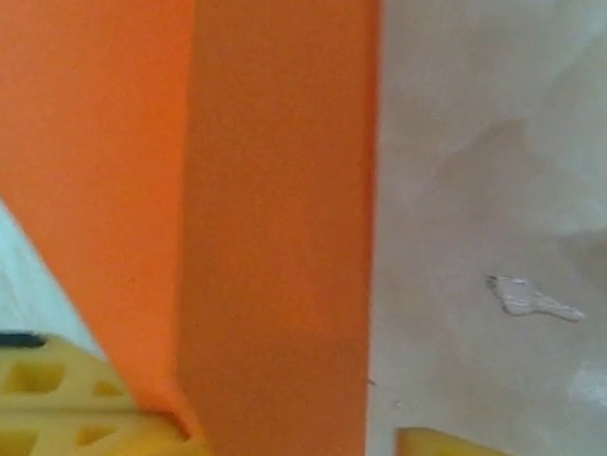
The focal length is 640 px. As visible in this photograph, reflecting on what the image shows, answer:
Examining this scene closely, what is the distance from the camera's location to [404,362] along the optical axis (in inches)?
5.36

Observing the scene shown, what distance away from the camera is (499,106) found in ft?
0.337

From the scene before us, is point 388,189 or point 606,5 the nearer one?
point 606,5

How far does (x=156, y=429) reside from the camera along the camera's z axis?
10.9cm

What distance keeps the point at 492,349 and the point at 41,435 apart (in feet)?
0.262

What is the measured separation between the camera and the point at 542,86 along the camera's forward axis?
9.6 cm

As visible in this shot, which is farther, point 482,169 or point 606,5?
point 482,169

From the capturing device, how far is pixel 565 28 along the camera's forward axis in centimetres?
9.1

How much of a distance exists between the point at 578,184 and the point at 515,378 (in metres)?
0.040

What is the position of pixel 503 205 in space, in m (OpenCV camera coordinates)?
(0.034, -0.004, 0.107)

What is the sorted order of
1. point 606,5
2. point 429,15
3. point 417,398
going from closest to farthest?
1. point 606,5
2. point 429,15
3. point 417,398

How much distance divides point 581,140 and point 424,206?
0.110ft

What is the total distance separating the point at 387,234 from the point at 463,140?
0.028 metres

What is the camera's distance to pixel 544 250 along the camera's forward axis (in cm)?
10.4

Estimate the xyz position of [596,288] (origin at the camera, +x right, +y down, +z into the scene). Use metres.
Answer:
(0.046, 0.009, 0.099)

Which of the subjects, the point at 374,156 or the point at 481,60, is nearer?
the point at 481,60

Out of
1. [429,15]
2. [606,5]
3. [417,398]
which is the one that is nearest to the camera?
[606,5]

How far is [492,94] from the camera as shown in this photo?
103 mm

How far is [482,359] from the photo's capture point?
12.0cm

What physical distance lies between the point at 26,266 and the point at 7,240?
0.023m

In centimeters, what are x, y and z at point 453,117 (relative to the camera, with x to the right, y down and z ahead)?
(2.6, -1.9, 11.0)

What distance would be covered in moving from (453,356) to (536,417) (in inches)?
0.75

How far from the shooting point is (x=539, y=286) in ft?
0.350
